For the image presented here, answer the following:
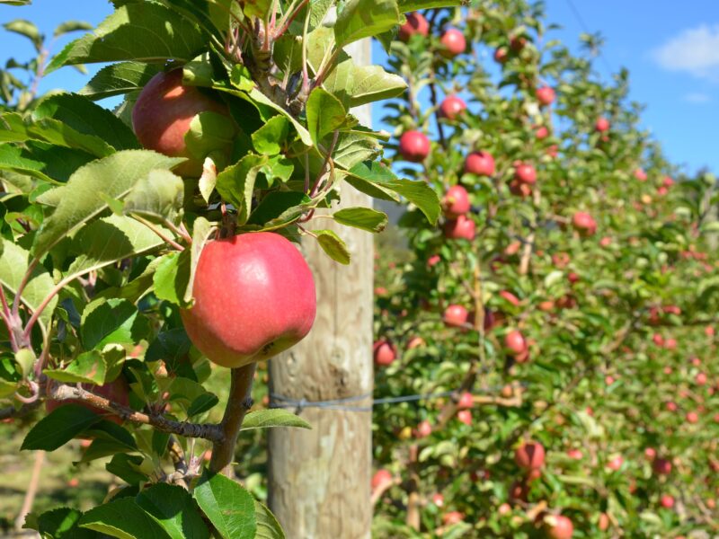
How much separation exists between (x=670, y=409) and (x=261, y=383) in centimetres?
236

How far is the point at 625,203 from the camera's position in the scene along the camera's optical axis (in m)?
4.33

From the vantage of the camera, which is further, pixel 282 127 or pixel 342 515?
pixel 342 515

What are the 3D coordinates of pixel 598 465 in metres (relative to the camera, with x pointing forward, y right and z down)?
(2.31, 0.85, 0.70)

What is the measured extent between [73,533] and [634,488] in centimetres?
277

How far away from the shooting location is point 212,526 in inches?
26.4

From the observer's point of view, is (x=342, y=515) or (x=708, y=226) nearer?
(x=342, y=515)

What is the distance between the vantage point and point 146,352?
2.38 feet

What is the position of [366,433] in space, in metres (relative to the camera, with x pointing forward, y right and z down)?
(1.38, 0.01, 0.35)

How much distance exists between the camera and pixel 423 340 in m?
2.59

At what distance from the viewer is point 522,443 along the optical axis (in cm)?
219

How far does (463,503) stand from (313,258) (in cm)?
141

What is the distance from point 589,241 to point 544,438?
165cm

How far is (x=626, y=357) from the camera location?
3.20 m

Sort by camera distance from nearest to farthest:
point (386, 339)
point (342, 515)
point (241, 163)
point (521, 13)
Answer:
point (241, 163) → point (342, 515) → point (386, 339) → point (521, 13)

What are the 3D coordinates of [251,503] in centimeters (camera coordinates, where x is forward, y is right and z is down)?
(62, -10, 22)

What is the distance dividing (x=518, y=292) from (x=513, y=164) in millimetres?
615

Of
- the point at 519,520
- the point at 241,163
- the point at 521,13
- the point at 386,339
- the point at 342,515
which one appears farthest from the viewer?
the point at 521,13

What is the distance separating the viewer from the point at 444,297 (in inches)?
94.9

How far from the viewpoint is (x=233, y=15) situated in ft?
1.71

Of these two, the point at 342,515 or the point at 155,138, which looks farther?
the point at 342,515

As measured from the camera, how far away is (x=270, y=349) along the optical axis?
23.1 inches

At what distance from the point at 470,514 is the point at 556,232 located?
1403 mm
